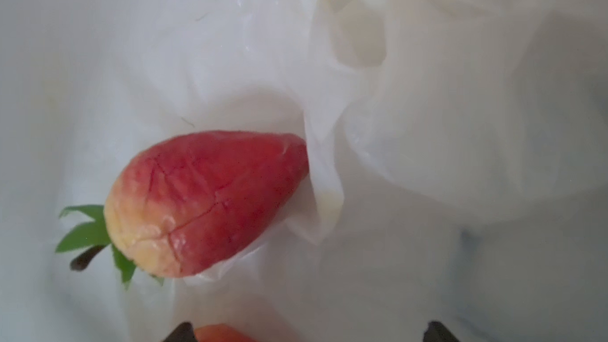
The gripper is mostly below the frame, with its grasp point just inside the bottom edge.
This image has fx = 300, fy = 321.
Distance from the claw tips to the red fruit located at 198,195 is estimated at 5 centimeters.
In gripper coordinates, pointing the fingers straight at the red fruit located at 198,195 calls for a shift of 3 centimeters left and 4 centimeters up.
